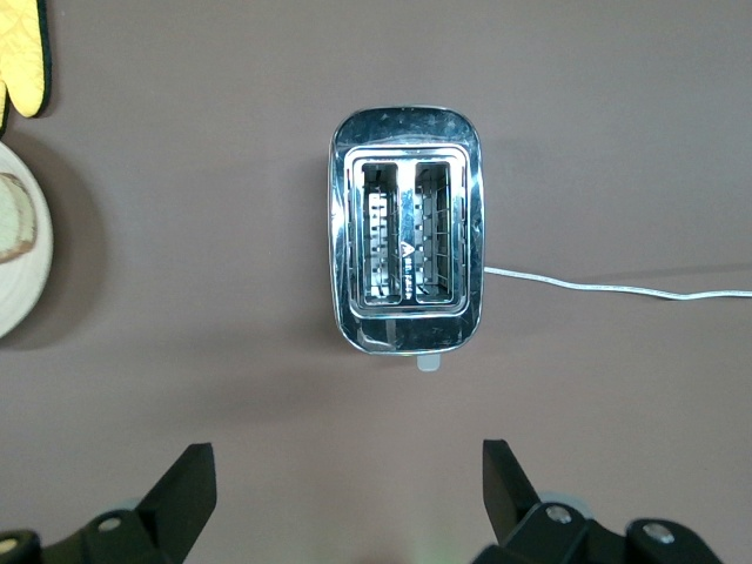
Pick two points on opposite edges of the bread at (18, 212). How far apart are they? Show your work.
Physical size: about 9.7 cm
Opposite edges: (18, 179), (18, 255)
Size in the image = 255 - 179 = 76 px
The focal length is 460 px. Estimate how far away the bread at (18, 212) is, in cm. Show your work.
Distance = focal length * physical size / size in the image = 460 * 9.7 / 76 = 58.7 cm
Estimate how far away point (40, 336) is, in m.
0.626
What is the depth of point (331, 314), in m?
0.636
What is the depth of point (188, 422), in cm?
64.6
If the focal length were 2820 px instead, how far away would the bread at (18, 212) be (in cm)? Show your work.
Distance = focal length * physical size / size in the image = 2820 * 9.7 / 76 = 359.9 cm
